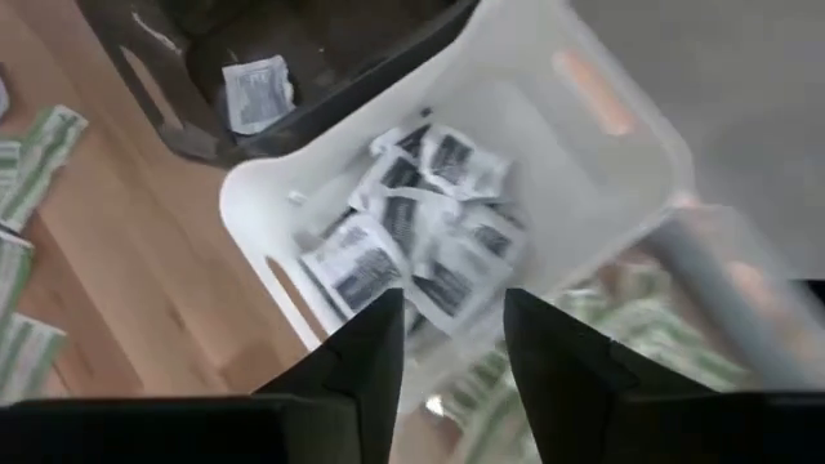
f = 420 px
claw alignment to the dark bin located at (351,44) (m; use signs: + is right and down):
[-0.059, -0.075]
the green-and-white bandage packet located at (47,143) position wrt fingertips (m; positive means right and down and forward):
[-0.267, -0.012, 0.189]
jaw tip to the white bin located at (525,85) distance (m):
0.199
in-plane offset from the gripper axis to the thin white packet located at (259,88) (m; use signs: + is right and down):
[-0.119, -0.048]
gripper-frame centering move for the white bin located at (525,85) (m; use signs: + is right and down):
[0.056, -0.049]
